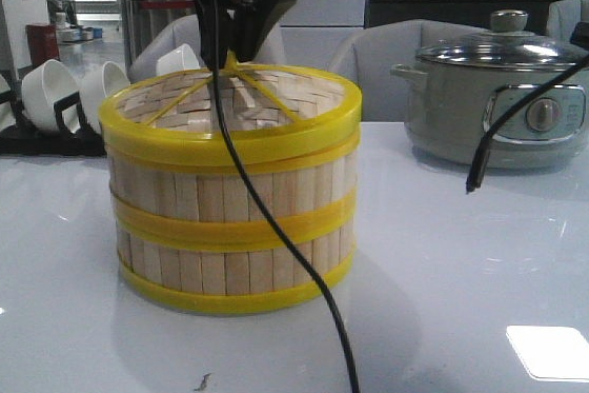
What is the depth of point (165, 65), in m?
0.73
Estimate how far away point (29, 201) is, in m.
0.62
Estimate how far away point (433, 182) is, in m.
0.69
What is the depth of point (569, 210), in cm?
58.6
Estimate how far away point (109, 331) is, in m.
0.39
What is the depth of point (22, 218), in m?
0.58
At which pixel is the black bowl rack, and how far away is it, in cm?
(6, 130), 84.4 cm
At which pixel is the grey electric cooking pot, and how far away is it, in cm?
(460, 86), 65.9 cm
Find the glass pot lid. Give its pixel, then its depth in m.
(509, 42), 0.698 m
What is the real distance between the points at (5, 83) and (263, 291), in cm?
66.5
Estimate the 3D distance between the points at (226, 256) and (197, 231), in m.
0.03
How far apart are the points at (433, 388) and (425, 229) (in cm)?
24.4
